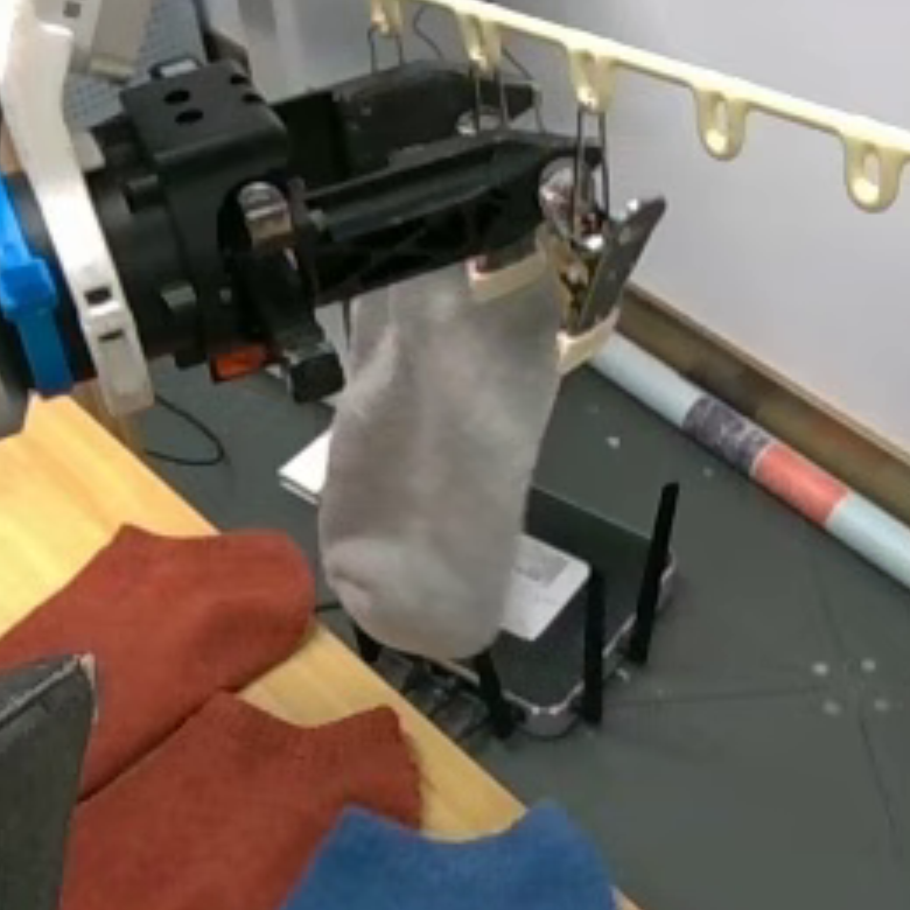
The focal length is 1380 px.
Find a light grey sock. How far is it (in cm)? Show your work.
Pixel: (428, 460)
Endpoints: (332, 425), (534, 465)
Apparent span = sqrt((534 - 332)^2 + (465 - 425)^2) = 206 px
Actual span ≈ 6.2 cm
Distance from the camera = focal length * actual span / apparent span = 1380 * 6.2 / 206 = 41.5 cm
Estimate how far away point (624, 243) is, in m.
0.322
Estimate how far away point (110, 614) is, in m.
0.509
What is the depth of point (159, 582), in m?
0.514
